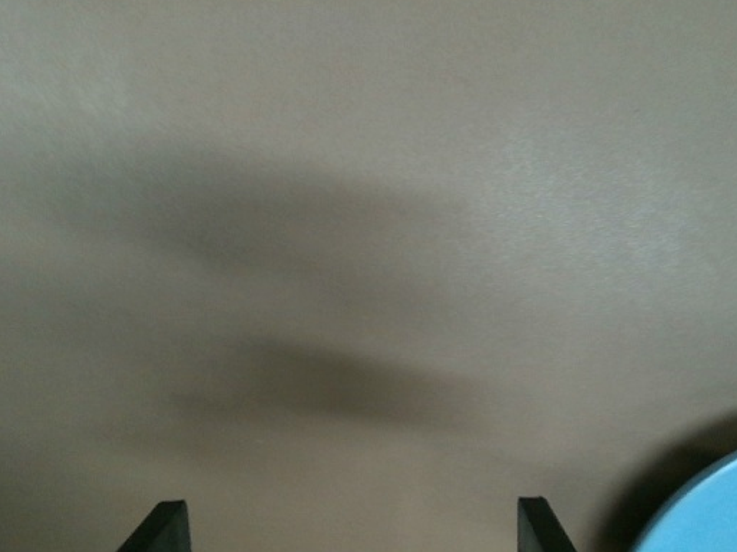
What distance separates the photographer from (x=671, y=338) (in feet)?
0.770

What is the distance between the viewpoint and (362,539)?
0.840 feet

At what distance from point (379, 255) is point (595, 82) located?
113 mm

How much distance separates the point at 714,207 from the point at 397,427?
6.53 inches

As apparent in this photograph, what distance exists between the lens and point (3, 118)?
0.811ft

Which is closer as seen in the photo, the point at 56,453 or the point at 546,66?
the point at 546,66

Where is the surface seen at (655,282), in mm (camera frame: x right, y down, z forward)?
(123, 3, 233)

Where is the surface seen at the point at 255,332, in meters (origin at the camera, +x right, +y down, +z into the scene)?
(-0.050, 0.025, 0.249)

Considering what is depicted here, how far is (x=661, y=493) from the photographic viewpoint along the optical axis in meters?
0.241

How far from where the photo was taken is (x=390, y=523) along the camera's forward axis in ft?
0.834

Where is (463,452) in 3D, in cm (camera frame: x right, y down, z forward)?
(4.3, 8.0, 24.8)

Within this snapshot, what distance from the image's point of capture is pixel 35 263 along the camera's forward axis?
9.97 inches

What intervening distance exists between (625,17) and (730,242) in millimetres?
103

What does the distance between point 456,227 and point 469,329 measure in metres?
0.045

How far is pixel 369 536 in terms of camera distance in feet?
0.838

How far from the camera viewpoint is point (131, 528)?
0.866 feet

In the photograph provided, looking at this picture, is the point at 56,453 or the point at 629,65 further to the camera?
the point at 56,453

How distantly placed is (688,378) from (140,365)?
246 mm

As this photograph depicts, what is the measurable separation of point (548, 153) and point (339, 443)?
0.156 meters

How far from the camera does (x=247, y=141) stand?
24.0 cm

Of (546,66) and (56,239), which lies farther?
(56,239)
